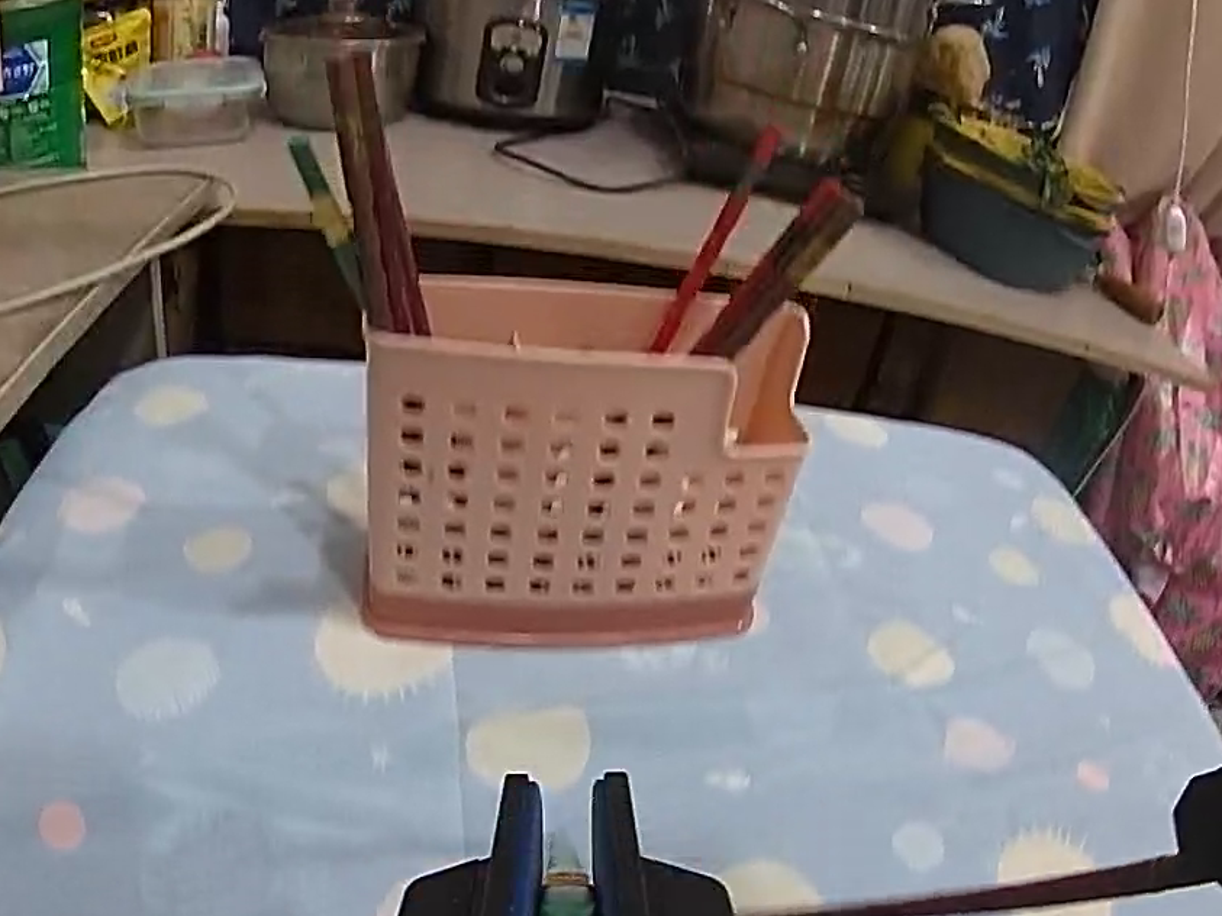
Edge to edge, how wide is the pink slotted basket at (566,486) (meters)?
0.177 m
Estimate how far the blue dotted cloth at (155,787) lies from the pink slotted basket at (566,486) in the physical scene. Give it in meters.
0.200 m
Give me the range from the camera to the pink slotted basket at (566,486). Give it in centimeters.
34.9 cm
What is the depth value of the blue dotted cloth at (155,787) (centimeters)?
31.2 cm
